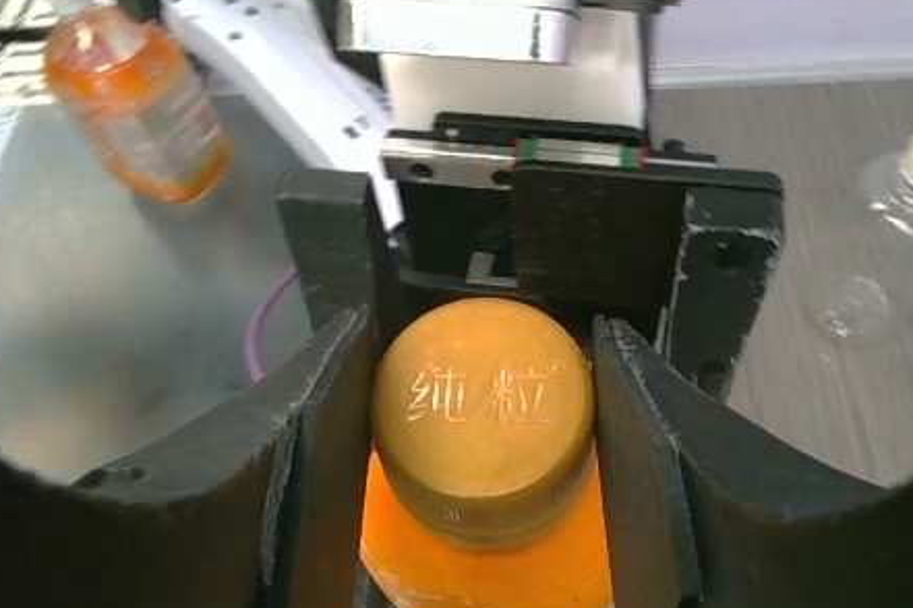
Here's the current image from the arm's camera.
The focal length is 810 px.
A gripper closing on the cap located at (483, 404) needs an opening of about 0.03 m.
The camera is separated from the bottle located at (129, 83) by 0.56 m.
The cap located at (483, 404) has a depth from the camera of 0.13 m.
